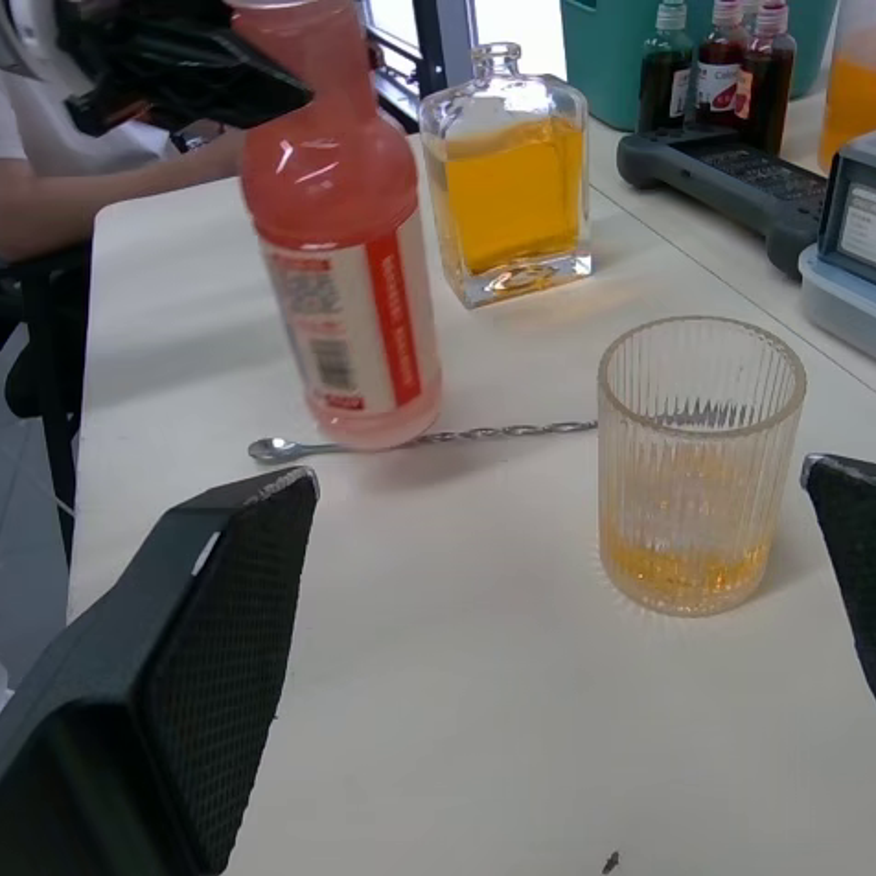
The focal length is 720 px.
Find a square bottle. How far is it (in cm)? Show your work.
Pixel: (508, 175)
Edges: (491, 43), (531, 292)
Apparent size = sqrt((531 - 491)^2 + (292 - 43)^2) = 252 px
True size: about 14.4 cm
Distance = focal length * true size / apparent size = 720 * 14.4 / 252 = 41.1 cm
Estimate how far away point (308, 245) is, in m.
0.246
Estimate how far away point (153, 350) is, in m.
0.444
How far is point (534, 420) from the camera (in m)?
0.370
